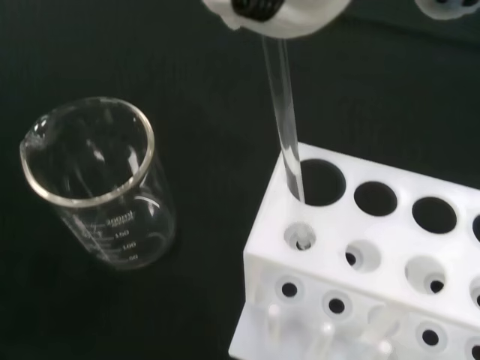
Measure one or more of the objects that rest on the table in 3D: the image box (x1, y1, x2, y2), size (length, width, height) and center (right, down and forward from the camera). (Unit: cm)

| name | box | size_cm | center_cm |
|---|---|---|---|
| clear glass beaker | [20, 98, 176, 269] | [6.8, 6.5, 9.6] | [-7.8, 0.8, 28.2] |

